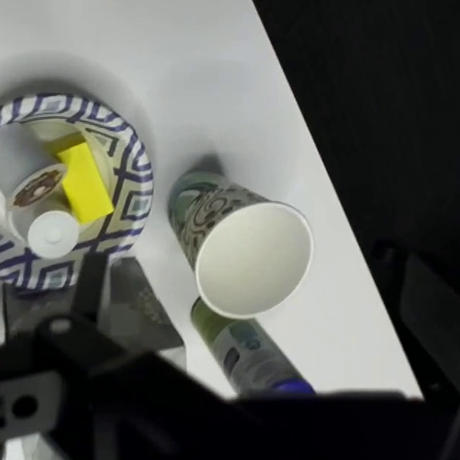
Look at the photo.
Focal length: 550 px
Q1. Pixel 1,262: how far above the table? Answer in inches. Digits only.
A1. 1.1

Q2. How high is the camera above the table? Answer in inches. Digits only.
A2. 16.0

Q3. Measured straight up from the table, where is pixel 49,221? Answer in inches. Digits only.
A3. 1.9

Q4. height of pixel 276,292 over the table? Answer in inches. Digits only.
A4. 4.1

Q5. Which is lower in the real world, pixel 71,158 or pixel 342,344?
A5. pixel 342,344

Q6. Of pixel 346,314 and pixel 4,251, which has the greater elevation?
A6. pixel 4,251

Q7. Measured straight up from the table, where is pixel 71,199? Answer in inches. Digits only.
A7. 1.2

